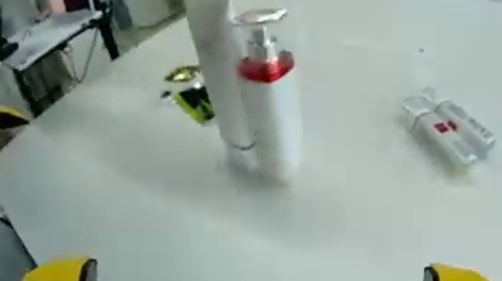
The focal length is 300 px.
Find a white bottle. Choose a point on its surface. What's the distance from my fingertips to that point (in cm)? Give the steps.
Where the fingertips would meet: at (274, 251), depth ≈ 12.8 cm
White bottle: at (267, 79), depth ≈ 22.6 cm
Forward = object depth − fingertip depth = 22.6 − 12.8 = 9.8 cm
Right of the fingertips ≈ 0.3 cm
Down from the fingertips ≈ -9.4 cm
Straight-line distance = √(forward² + right² + down²) = √(9.8² + 0.3² + (-9.4)²) = 13.6 cm
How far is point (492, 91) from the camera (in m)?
0.344
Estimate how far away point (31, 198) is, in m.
0.349
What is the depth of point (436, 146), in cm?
29.1
